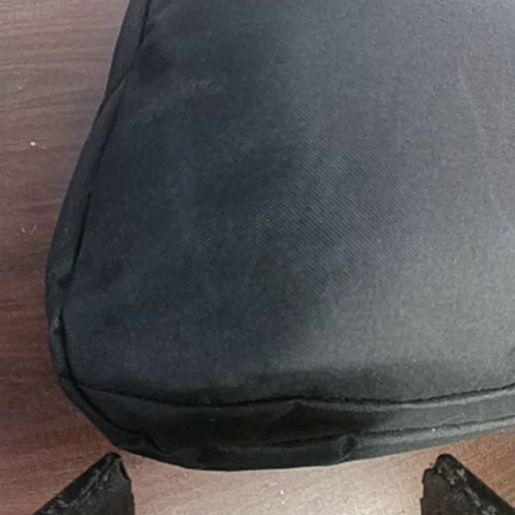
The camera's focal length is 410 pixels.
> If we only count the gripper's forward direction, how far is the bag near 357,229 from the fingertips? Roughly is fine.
27 mm
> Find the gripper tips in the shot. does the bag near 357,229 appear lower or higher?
higher
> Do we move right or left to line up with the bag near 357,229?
right
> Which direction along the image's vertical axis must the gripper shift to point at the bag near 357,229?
up
